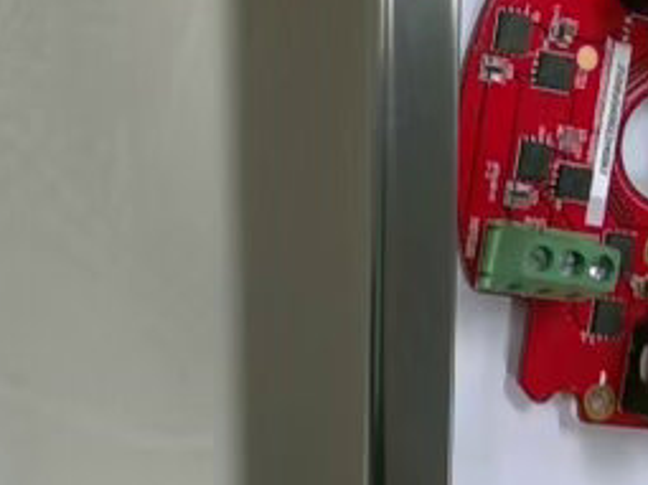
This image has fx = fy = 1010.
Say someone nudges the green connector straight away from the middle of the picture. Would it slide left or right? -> right
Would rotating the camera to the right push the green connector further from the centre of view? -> no
